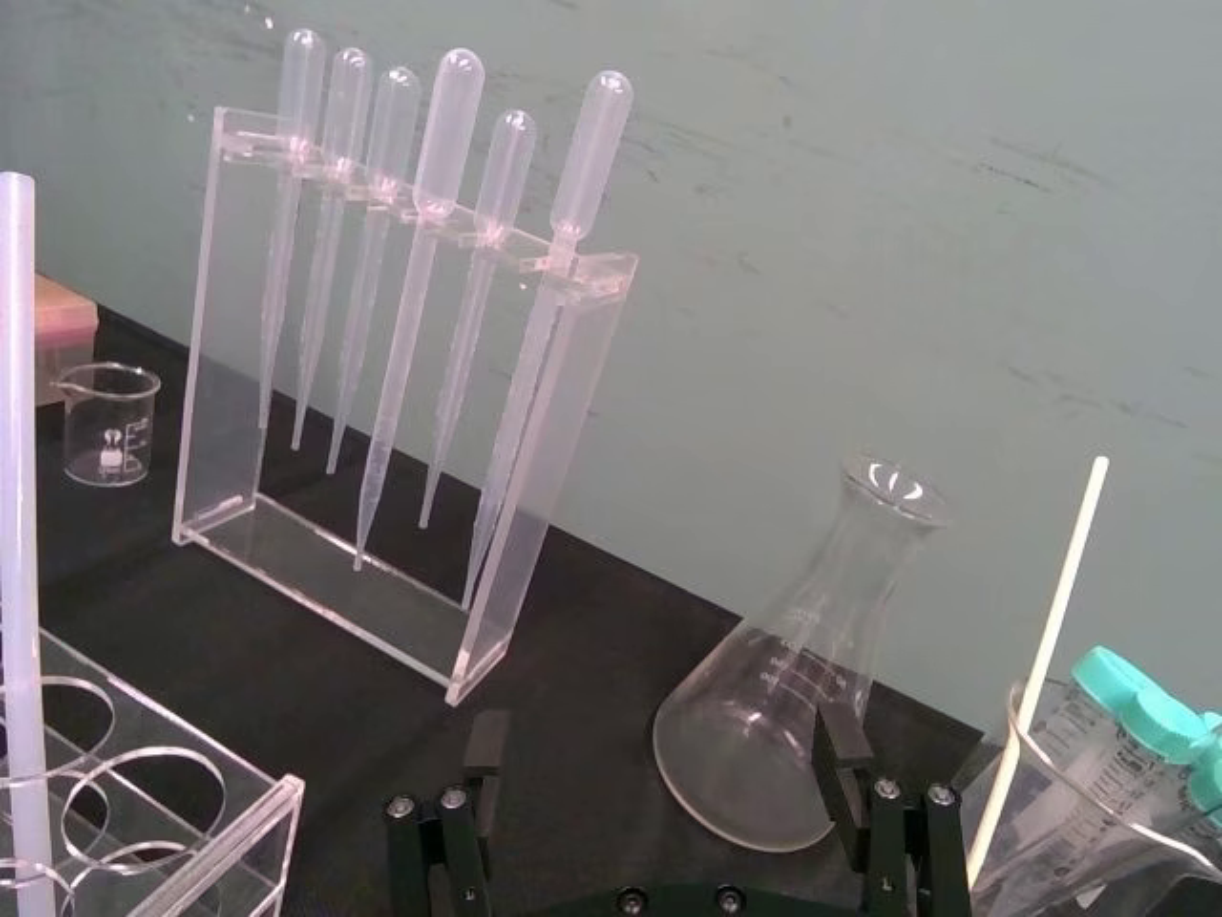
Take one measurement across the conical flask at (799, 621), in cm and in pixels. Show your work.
True span ≈ 15.5 cm
Opposite edges: (719, 834), (862, 457)
Apparent span = sqrt((862 - 719)^2 + (834 - 457)^2) = 403 px
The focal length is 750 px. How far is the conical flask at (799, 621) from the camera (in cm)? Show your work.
Depth = focal length * true span / apparent span = 750 * 15.5 / 403 = 28.8 cm
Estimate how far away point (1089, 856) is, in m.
0.248
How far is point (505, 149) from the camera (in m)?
0.238
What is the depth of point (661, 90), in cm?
60.5
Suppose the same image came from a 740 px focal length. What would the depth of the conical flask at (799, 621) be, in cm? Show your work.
Depth = focal length * true span / apparent span = 740 * 15.5 / 403 = 28.5 cm
